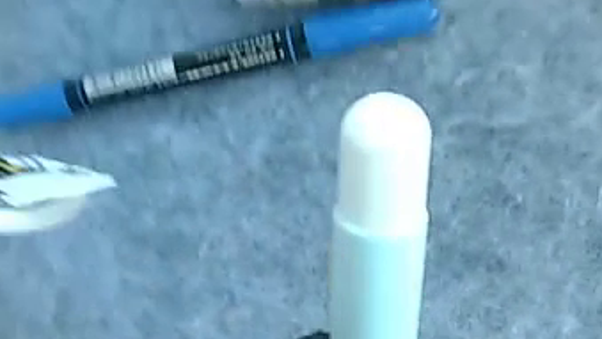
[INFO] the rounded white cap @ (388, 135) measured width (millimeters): 11
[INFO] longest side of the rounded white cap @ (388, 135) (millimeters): 18
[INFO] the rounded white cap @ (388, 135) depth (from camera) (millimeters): 99
